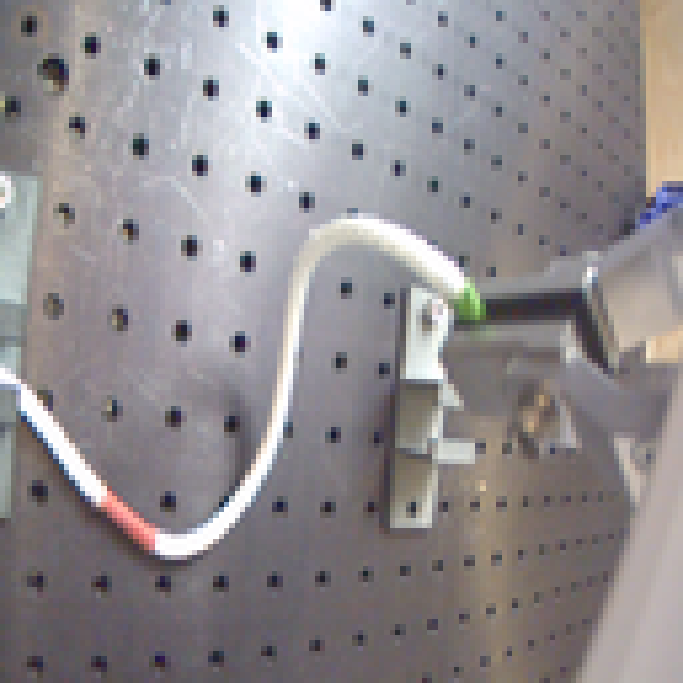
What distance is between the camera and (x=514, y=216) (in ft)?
1.033

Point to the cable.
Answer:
[285,402]

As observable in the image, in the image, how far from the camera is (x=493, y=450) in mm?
304

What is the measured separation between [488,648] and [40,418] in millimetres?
262

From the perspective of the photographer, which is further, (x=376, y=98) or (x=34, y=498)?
(x=376, y=98)

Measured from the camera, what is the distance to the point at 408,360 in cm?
26.0

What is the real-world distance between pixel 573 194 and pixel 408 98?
0.498ft

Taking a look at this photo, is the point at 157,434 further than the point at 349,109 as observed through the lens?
No

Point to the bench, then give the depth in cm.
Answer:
[242, 162], 21.6 cm

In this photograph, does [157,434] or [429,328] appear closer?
[157,434]

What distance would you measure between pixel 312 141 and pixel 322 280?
4.5 centimetres

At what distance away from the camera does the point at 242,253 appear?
0.218 m

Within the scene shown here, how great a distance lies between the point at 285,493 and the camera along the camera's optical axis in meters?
0.229

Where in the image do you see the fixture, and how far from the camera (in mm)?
(429, 429), 259 mm

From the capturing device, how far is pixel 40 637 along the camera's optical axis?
171 mm

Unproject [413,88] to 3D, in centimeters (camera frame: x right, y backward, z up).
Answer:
(3.3, -26.7, 9.7)

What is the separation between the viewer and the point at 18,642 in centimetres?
16.6

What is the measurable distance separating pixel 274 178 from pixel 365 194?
4.6cm

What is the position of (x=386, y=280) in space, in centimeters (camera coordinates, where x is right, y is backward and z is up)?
(1.9, -25.9, 2.3)

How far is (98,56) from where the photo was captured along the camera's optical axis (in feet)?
0.591
